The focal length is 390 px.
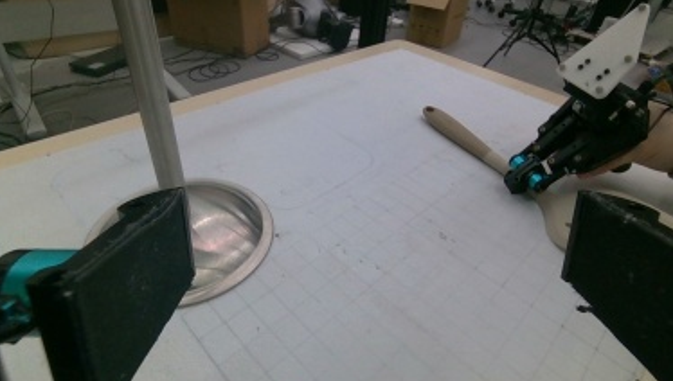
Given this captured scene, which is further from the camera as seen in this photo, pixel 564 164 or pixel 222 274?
pixel 564 164

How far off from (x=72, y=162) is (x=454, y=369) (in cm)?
40.3

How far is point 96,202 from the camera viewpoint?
35.6cm

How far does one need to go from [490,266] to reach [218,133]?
0.328 meters

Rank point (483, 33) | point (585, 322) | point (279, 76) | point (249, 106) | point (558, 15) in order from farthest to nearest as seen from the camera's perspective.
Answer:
point (558, 15), point (483, 33), point (279, 76), point (249, 106), point (585, 322)

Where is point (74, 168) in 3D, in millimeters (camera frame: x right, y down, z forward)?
(-264, -23, 393)

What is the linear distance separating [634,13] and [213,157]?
1.360 ft

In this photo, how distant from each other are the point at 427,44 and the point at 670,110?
2.614 metres

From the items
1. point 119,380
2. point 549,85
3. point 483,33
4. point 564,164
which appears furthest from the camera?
point 483,33

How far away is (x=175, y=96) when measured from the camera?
71.66 inches

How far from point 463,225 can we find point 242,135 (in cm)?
26.8

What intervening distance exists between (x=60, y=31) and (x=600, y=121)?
1950 mm

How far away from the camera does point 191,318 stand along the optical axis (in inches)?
10.65

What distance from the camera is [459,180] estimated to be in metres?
0.420

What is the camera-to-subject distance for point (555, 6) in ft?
11.409

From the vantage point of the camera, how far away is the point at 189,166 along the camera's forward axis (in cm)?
40.8

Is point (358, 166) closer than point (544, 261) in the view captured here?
No

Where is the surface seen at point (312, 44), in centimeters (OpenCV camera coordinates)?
(-15.2, -92.0, 243.2)

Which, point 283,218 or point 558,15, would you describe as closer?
point 283,218

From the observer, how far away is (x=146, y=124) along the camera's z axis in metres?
0.262

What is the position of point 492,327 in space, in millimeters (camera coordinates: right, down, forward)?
(112, 99, 281)

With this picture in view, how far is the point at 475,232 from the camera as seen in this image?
0.358 metres

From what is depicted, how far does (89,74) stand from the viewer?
1940 mm
